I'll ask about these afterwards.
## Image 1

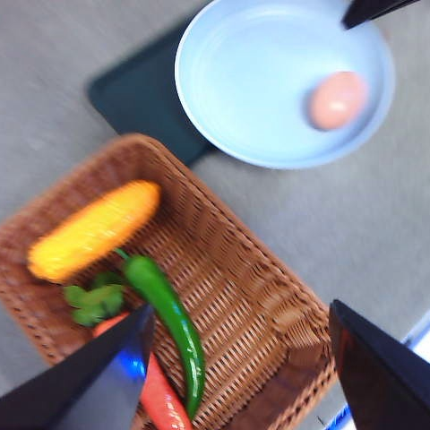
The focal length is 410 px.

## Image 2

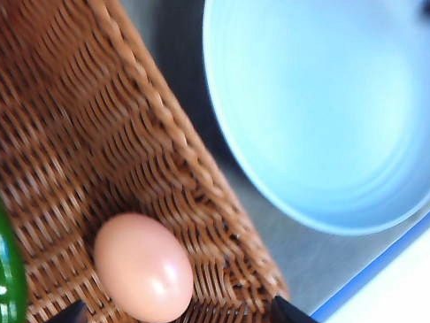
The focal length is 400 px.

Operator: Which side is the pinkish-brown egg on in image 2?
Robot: left
